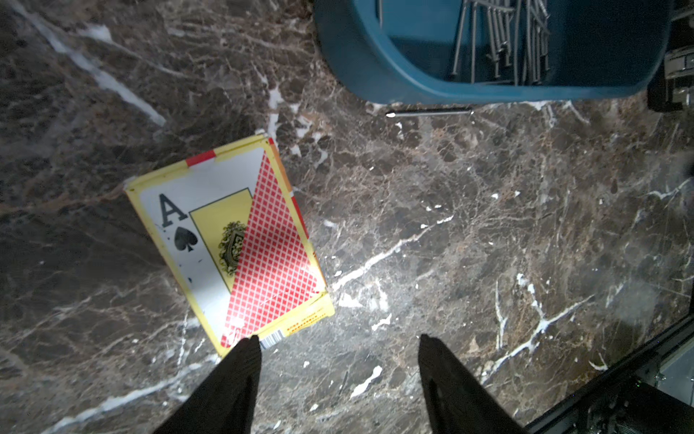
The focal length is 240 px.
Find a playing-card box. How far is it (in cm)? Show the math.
Location: (215, 205)
Edge pixels: (195, 156), (268, 347)
Span in the image = √((268 - 195)² + (347 - 156)²) = 204 px
Physical span ≈ 10.1 cm
Distance = focal length · physical span / span in the image = 240 · 10.1 / 204 = 11.9 cm
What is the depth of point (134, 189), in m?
0.105
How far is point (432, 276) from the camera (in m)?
0.200
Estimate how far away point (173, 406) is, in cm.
13.9
